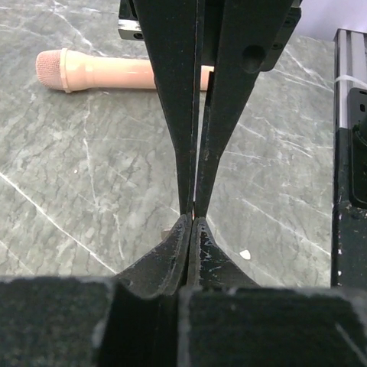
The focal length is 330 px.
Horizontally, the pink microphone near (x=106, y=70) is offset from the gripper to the left.
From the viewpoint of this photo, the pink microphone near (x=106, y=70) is 38.2 centimeters away.
